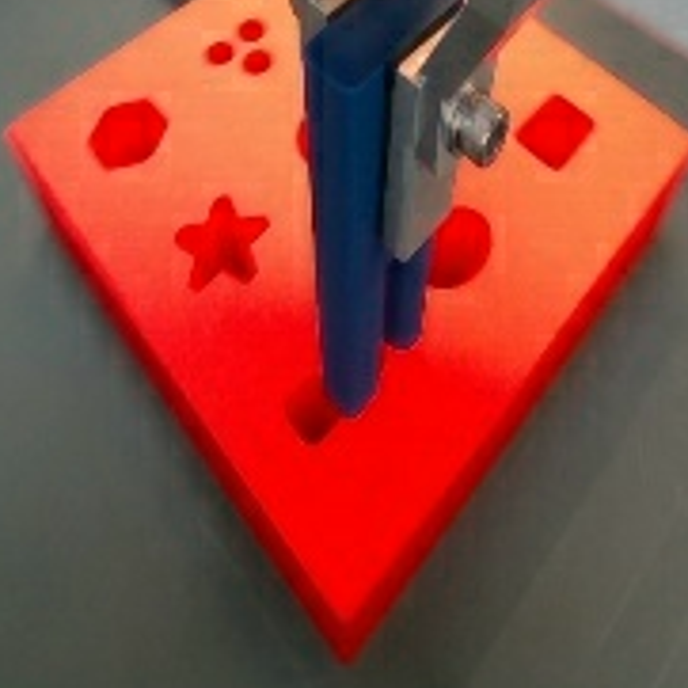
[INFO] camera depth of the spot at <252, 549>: 24.0cm.
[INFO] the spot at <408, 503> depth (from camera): 19.7cm.
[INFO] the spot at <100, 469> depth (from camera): 25.3cm.
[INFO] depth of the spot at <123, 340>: 27.9cm.
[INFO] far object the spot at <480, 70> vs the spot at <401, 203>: The spot at <401, 203>.
